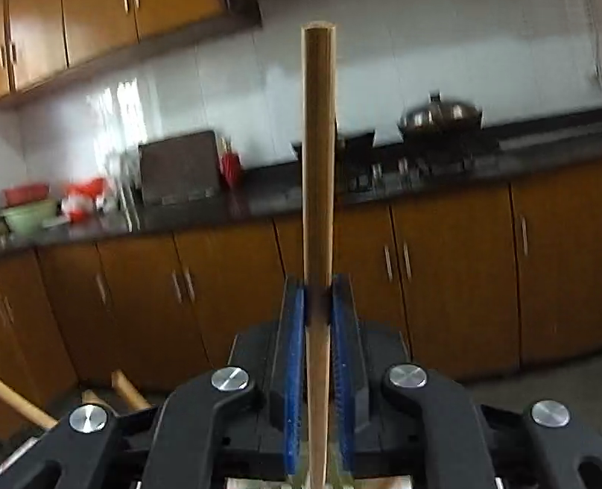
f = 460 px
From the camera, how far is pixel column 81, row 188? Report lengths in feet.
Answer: Estimated at 6.9 feet.
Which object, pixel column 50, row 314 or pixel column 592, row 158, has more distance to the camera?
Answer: pixel column 50, row 314
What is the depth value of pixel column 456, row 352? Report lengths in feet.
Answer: I'd estimate 4.7 feet.
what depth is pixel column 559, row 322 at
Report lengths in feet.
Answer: Somewhere near 4.3 feet.
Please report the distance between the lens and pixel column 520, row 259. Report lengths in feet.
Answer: That's 4.2 feet.
